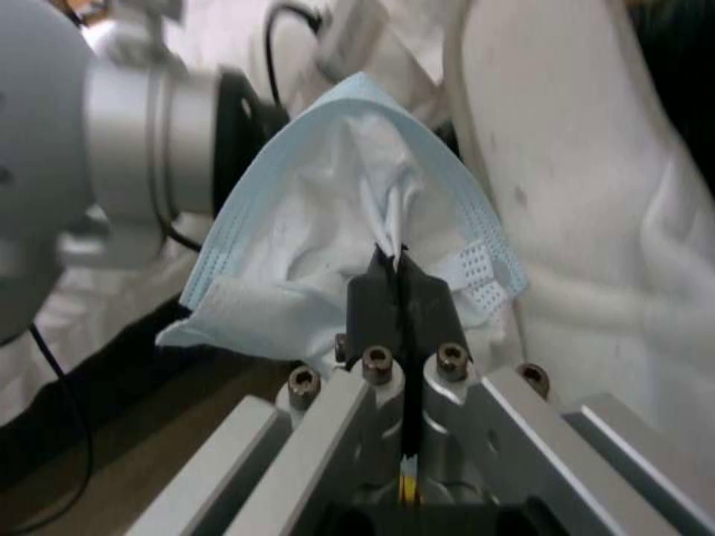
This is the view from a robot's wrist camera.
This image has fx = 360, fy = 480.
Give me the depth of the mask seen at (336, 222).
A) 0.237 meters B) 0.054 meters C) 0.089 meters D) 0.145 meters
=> D)
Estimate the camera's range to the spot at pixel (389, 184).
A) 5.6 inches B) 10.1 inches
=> A)
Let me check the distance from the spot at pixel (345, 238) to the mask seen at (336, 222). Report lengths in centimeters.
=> 0.6 centimeters
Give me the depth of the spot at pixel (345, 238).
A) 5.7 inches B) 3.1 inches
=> A)
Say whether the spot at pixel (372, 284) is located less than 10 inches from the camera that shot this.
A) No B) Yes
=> B)
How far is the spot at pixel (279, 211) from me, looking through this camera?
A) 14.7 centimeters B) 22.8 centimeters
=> A)
